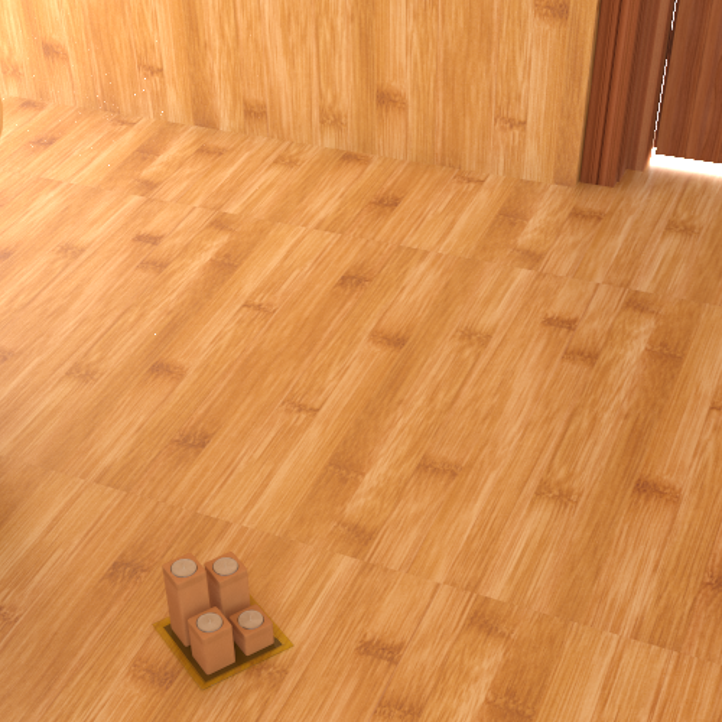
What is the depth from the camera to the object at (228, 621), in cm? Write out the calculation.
Opposite edges: (178, 557), (244, 666)
Real span parallel to the image plane ≈ 16.8 cm
Span in the image = sqrt((244 - 178)^2 + (666 - 557)^2) = 127 px
Focal length ≈ 1280 px
Distance from the camera = focal length * real span / span in the image = 1280 * 16.8 / 127 = 169.3 cm
